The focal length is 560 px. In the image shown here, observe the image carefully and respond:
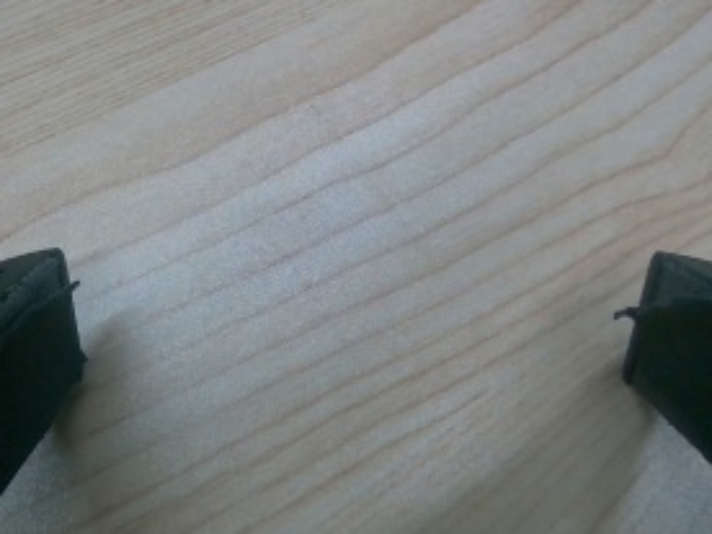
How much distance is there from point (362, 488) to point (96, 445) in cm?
4.9

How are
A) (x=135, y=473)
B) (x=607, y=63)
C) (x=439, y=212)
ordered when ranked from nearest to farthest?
(x=135, y=473)
(x=439, y=212)
(x=607, y=63)

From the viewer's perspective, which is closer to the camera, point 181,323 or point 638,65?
point 181,323

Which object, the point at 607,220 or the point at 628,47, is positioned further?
the point at 628,47

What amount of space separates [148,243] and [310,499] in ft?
0.199

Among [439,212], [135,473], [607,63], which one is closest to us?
[135,473]

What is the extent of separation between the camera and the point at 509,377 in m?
0.109

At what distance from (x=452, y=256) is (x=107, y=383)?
0.073 m

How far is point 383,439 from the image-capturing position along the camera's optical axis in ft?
0.336

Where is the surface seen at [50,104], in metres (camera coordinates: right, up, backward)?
(-0.073, 0.039, -0.128)

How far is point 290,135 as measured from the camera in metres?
0.129

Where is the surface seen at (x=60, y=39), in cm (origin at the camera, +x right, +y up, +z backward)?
(-7.4, 5.7, -13.6)

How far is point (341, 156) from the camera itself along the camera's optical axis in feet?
0.418

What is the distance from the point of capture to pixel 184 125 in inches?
5.03

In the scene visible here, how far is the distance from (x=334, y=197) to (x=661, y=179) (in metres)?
0.074

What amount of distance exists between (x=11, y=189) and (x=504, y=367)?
111mm

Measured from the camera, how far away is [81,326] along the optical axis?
10.7cm

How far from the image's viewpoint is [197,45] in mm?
138

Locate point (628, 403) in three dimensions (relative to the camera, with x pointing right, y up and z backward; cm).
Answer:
(5.1, -2.6, -11.0)

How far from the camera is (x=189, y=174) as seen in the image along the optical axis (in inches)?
4.82

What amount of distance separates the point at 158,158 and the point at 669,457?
0.119 metres

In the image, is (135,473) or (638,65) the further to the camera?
(638,65)

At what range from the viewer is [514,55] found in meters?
0.143
